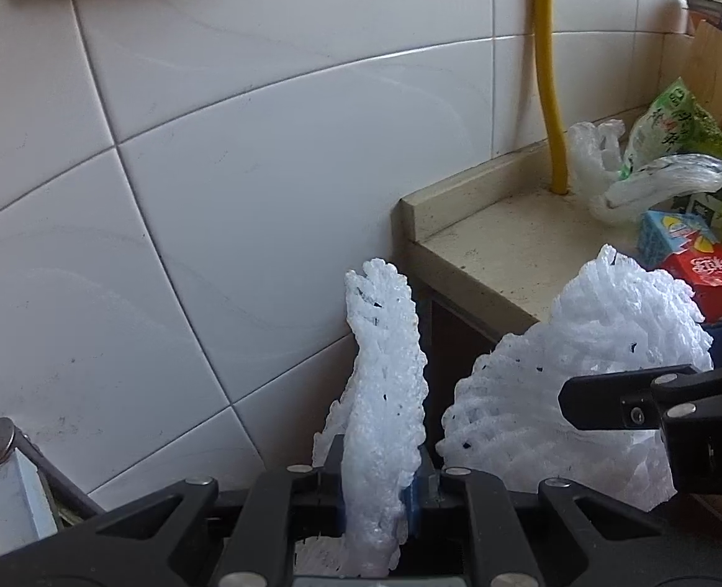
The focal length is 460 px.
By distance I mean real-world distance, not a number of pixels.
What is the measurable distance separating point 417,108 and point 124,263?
0.25 meters

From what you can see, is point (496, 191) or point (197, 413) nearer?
point (197, 413)

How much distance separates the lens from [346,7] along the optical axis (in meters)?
0.28

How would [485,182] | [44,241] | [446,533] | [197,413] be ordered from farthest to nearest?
[485,182], [197,413], [44,241], [446,533]

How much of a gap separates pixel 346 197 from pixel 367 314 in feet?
0.76

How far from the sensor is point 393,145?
35.4 cm

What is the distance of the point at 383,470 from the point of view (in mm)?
97

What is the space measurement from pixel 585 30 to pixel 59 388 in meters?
0.61

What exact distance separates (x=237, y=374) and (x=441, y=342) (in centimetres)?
21.2

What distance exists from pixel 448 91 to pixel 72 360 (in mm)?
353

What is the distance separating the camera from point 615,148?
1.232 feet

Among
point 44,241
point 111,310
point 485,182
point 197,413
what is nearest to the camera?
point 44,241

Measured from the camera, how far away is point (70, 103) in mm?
205

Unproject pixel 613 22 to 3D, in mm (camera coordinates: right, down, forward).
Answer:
(308, -351, 444)

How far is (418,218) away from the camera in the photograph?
0.38m

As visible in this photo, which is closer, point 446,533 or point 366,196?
point 446,533

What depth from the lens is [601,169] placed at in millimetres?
372

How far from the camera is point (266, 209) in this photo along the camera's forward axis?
1.030 ft

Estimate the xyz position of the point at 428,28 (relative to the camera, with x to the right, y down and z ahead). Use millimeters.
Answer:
(50, -210, 320)

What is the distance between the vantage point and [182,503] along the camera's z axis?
7.6 cm

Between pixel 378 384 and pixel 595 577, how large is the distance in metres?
0.07

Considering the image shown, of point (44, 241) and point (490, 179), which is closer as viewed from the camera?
point (44, 241)

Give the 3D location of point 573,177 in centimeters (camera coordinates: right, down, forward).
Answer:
(20.9, -11.9, 41.6)
